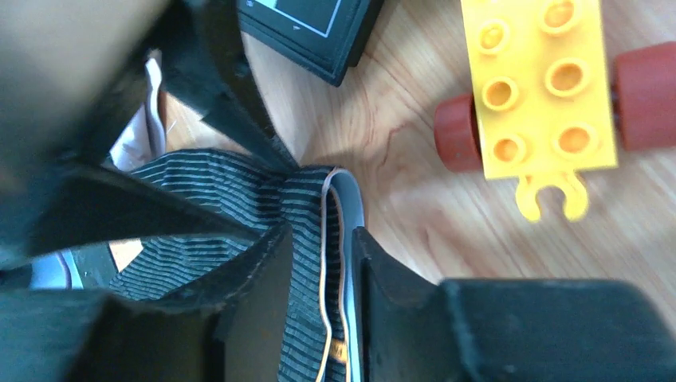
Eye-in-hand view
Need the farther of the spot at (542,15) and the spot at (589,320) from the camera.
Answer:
spot at (542,15)
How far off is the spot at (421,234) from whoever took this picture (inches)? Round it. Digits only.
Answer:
6
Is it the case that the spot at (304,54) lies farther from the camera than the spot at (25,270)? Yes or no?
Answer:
No
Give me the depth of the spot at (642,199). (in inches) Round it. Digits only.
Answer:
4
